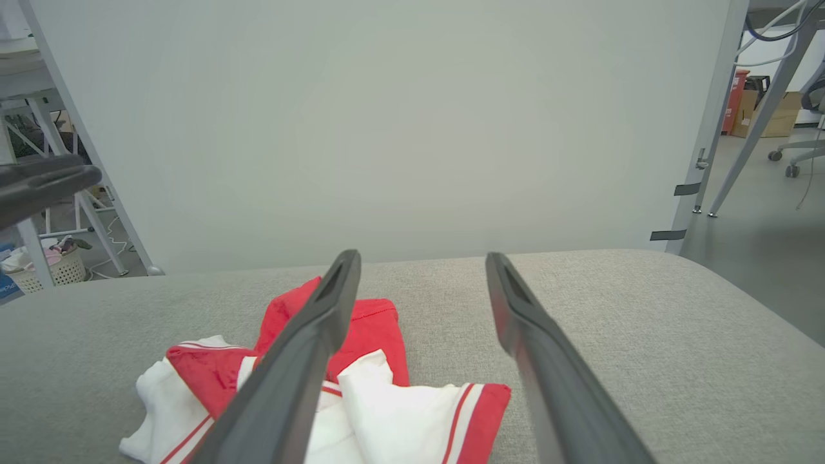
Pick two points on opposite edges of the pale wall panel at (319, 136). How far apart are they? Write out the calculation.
True size ≈ 115.4 cm
Opposite edges: (90, 136), (696, 136)
Size in pixels = 696 - 90 = 606 px
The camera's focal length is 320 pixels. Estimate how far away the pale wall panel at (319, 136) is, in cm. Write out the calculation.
Distance from the camera = focal length * true size / size in pixels = 320 * 115.4 / 606 = 60.9 cm
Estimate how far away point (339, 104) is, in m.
0.549
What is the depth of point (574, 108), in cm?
51.6
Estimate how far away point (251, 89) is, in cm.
55.3
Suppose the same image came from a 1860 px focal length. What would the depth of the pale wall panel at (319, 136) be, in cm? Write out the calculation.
Distance from the camera = focal length * true size / size in pixels = 1860 * 115.4 / 606 = 354.2 cm
